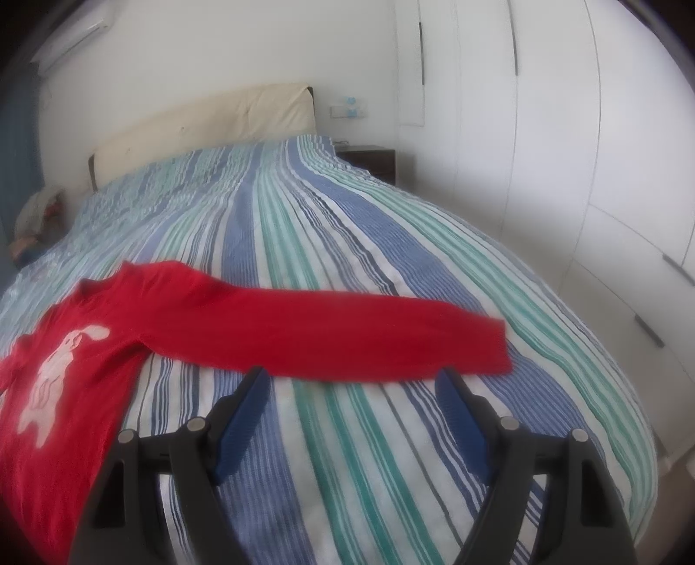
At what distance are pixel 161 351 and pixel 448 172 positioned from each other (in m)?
1.559

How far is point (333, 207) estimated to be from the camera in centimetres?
46.2

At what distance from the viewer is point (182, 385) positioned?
0.617ft

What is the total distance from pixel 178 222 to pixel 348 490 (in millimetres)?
630

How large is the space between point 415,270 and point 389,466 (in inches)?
8.38

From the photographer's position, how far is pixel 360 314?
0.248m

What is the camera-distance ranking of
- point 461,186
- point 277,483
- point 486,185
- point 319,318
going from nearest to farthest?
point 277,483 → point 319,318 → point 486,185 → point 461,186

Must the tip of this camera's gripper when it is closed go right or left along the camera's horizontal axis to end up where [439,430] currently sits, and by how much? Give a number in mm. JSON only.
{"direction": "right", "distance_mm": 58}

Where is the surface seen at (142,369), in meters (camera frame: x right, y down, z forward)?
(-0.203, 0.070, 0.198)

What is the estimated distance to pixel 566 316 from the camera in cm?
22.3

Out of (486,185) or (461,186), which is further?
(461,186)

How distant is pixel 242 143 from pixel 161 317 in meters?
1.539

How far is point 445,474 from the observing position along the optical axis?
0.421 ft

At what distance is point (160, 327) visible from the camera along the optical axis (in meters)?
0.232

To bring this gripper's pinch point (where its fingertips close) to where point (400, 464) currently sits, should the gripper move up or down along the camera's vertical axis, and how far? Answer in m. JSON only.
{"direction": "down", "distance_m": 0.065}

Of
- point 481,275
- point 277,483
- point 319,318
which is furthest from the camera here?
point 481,275

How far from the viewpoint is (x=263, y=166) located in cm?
110.4

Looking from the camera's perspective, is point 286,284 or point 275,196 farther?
point 275,196

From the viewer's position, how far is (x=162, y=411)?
16.6 centimetres

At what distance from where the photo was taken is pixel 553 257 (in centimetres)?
79.6

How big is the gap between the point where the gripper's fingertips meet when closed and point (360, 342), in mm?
90

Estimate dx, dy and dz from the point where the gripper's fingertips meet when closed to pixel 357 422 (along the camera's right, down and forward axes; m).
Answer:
(0.004, 0.047, 0.037)

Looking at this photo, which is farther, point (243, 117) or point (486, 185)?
point (243, 117)

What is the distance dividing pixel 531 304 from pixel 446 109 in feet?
4.754

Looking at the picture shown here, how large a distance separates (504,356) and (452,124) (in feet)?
4.773

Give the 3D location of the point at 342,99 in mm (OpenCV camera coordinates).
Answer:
(-49, -1417, 1525)

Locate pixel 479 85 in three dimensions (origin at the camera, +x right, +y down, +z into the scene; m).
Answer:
(0.611, -1.004, 0.849)
